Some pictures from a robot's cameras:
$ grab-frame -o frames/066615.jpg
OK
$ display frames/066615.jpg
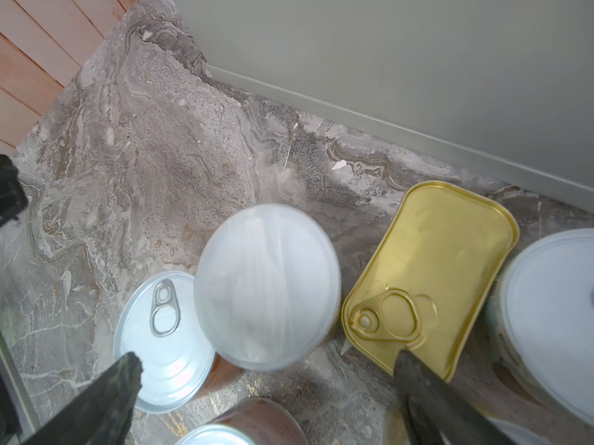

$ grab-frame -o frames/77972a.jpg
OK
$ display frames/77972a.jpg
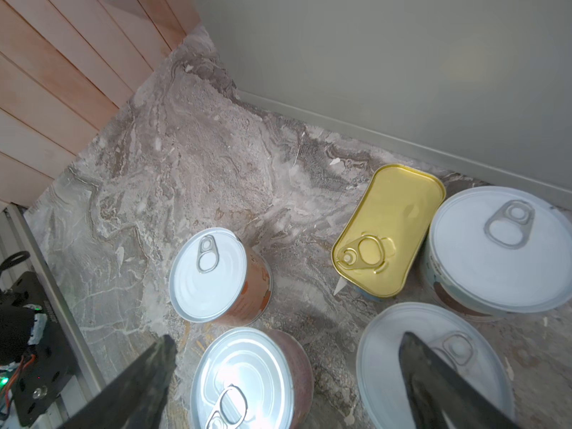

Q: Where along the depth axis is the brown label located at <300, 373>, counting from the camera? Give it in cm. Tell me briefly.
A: Around 17.3 centimeters.
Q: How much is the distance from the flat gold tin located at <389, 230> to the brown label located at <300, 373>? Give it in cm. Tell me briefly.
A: Roughly 11.8 centimeters in a straight line.
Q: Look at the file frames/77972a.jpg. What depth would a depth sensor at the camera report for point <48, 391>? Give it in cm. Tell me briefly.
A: 26.5 centimeters, roughly.
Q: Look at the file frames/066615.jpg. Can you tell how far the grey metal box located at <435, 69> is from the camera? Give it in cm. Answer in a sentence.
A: The depth is 15.9 centimeters.
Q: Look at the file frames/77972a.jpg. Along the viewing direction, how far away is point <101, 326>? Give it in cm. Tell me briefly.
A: Around 29.0 centimeters.
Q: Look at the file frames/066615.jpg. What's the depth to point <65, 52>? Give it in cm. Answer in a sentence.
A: I'd say 41.9 centimeters.
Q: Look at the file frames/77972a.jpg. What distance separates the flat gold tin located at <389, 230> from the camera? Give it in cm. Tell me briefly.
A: About 18.5 centimeters from the camera.
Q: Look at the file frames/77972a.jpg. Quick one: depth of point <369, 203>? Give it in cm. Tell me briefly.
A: About 19.8 centimeters.
